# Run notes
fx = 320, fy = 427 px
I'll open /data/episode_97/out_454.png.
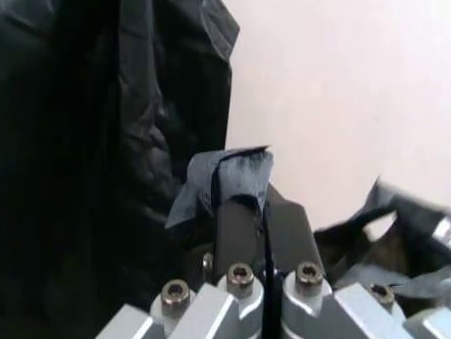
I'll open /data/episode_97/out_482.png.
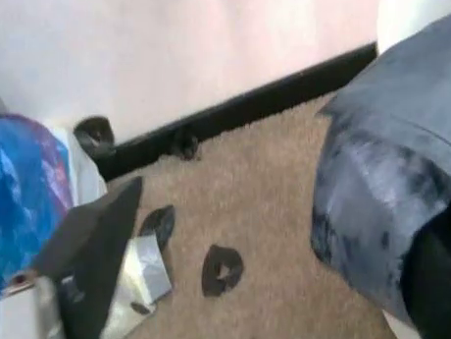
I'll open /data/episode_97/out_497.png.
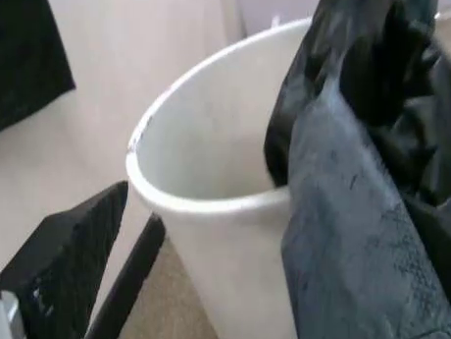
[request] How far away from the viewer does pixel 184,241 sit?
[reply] Roughly 230 mm.
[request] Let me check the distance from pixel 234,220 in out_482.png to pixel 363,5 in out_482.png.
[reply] About 331 mm, straight-line.
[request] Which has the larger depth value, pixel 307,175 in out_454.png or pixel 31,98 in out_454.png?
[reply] Pixel 307,175 in out_454.png is further away.
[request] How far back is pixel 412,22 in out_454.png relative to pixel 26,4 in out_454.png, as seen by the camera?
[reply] Depth difference is 481 mm.
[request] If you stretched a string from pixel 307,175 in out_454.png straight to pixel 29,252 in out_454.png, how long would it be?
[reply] My estimate is 478 mm.
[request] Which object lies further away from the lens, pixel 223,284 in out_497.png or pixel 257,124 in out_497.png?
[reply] Pixel 257,124 in out_497.png.
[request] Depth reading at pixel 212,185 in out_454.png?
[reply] About 132 mm.
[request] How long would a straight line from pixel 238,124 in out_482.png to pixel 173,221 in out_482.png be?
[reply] That's roughly 182 mm.
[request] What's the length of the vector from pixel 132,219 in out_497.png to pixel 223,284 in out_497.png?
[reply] About 380 mm.
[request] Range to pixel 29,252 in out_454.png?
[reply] About 298 mm from the camera.
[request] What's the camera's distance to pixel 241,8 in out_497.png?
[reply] The camera is 1099 mm from pixel 241,8 in out_497.png.
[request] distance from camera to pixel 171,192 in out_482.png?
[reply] About 564 mm from the camera.
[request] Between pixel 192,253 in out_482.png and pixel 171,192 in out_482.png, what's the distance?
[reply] roughly 105 mm
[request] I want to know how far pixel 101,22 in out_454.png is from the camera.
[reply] The camera is 318 mm from pixel 101,22 in out_454.png.
